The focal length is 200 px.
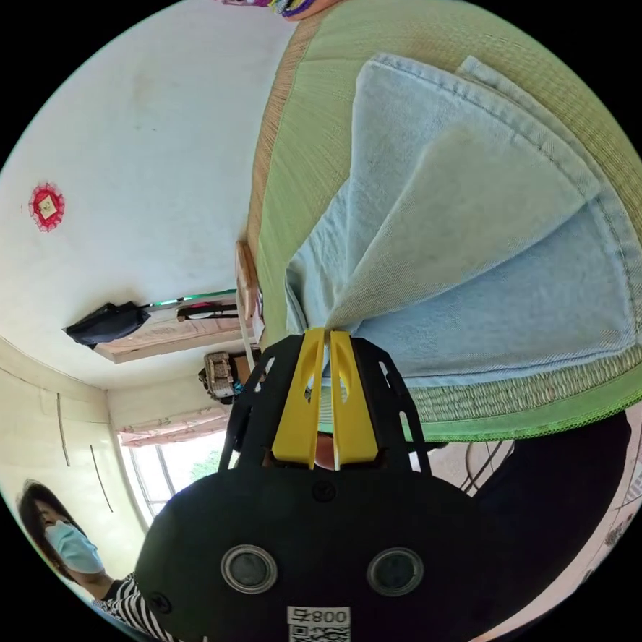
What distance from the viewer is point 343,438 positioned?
2.41 inches

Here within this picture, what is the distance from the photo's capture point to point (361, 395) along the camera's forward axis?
3.00 inches

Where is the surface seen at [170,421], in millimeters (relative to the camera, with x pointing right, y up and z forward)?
(-2259, -1457, 2299)

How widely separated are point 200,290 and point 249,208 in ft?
2.244

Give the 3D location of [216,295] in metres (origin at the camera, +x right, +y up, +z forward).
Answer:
(-0.738, 0.188, 1.323)

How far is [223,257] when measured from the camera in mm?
1072

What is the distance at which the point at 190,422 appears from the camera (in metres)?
2.405

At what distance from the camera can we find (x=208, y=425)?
2.476 meters

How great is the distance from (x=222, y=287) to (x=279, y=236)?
1009mm

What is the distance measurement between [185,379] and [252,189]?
105.31 inches

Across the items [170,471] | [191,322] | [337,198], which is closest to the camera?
[337,198]

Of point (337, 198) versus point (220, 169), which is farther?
point (220, 169)

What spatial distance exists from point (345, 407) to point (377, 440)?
0.017m

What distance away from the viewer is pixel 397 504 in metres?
0.037

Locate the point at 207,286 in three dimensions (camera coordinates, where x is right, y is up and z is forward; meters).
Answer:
(-0.760, 0.237, 1.228)

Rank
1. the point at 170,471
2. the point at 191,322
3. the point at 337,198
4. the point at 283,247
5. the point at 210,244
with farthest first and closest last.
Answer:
the point at 170,471 → the point at 191,322 → the point at 210,244 → the point at 283,247 → the point at 337,198

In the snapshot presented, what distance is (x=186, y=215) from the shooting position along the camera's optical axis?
0.722 meters

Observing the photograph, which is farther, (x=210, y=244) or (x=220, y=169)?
(x=210, y=244)

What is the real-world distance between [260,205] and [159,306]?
107.0 cm

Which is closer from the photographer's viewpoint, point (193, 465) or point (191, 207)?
point (191, 207)

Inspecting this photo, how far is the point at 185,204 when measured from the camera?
67.4 centimetres

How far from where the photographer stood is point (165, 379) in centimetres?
216.8

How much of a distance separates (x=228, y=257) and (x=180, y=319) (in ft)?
2.024
